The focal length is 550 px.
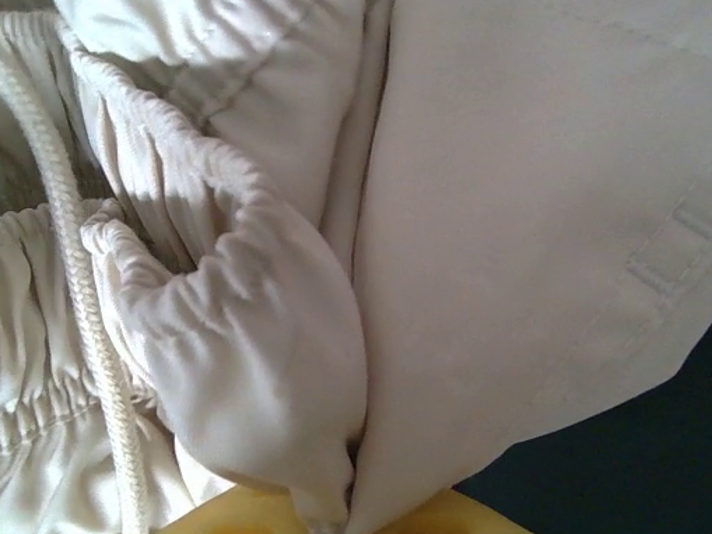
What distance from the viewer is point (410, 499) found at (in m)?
0.075

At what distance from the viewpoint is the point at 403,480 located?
0.080 meters

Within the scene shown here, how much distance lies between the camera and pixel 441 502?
0.242 ft

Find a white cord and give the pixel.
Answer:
(72, 266)

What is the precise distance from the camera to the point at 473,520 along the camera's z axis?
0.229 feet

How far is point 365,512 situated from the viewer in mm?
70

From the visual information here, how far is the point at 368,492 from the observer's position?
80mm
